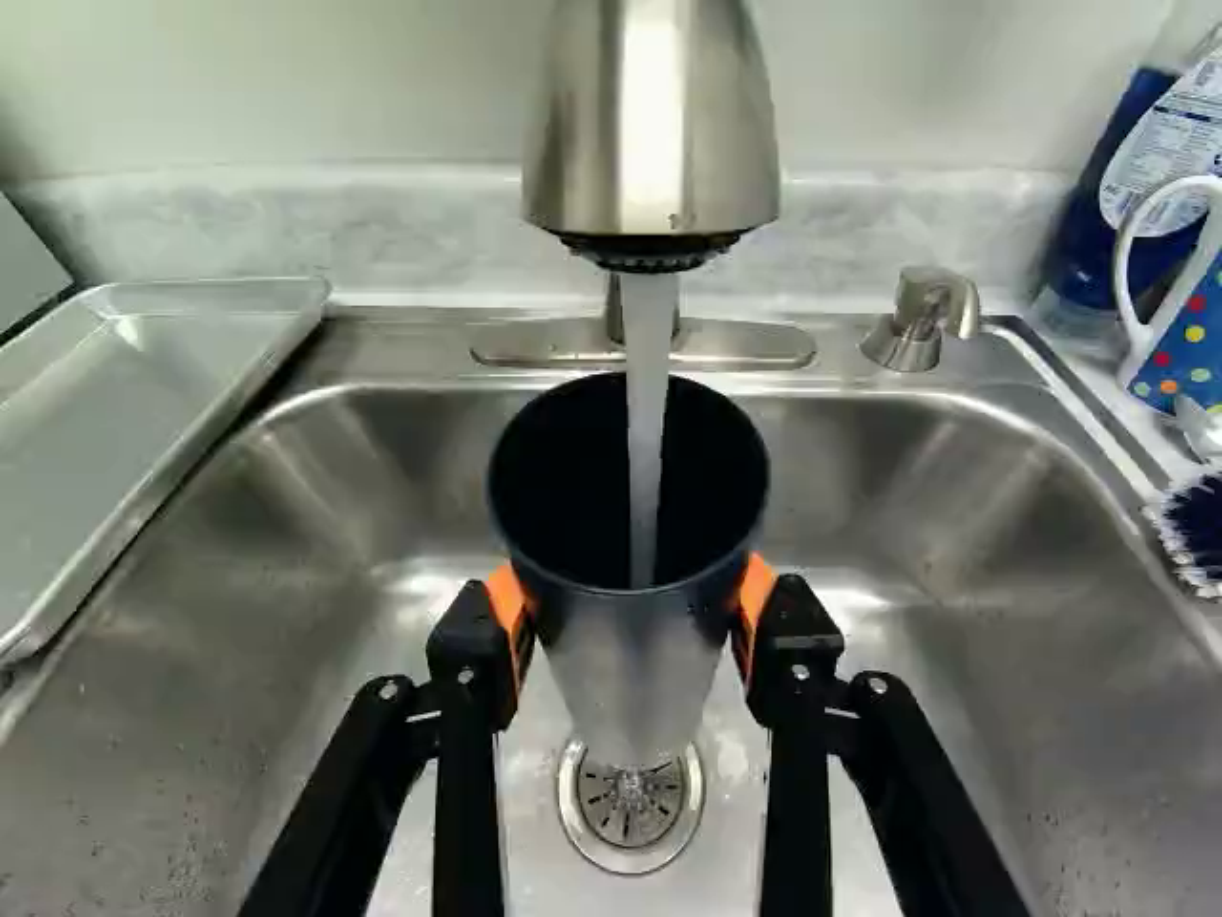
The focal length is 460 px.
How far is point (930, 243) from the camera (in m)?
0.363
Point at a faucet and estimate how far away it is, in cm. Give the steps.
Pixel: (930, 295)
Endpoints: (900, 372), (954, 273)
Size in pixels = sqrt((954 - 900)^2 + (372 - 273)^2) = 113 px
Actual size ≈ 7.3 cm
Distance = focal length * actual size / size in pixels = 460 * 7.3 / 113 = 29.7 cm
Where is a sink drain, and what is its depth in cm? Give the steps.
Pixel: (631, 820)
Endpoints: (560, 803), (699, 812)
Size in pixels = sqrt((699 - 560)^2 + (812 - 803)^2) = 139 px
Actual size ≈ 10.5 cm
Distance = focal length * actual size / size in pixels = 460 * 10.5 / 139 = 34.7 cm
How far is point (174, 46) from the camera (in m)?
0.304
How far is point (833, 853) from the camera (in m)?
0.314
